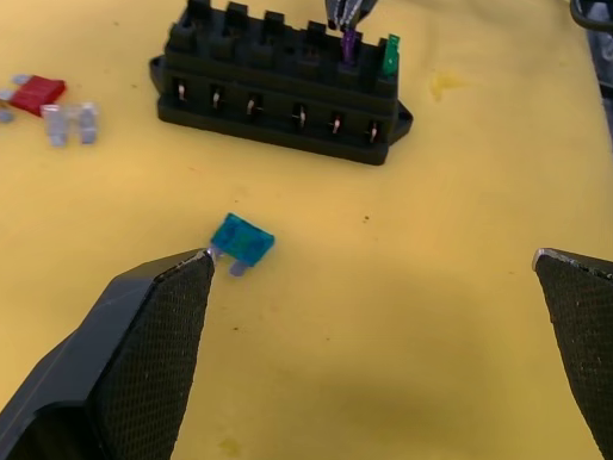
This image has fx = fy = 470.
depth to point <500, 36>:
26.8 centimeters
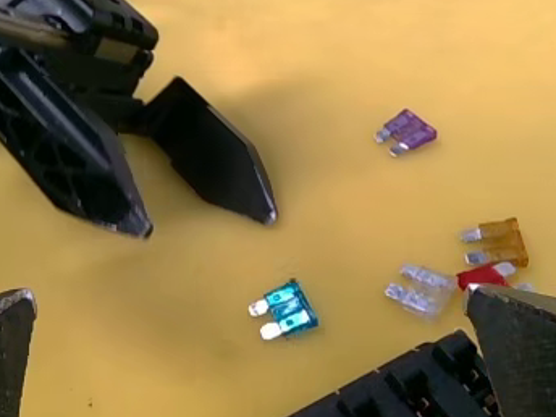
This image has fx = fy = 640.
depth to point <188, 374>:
21.1 centimeters
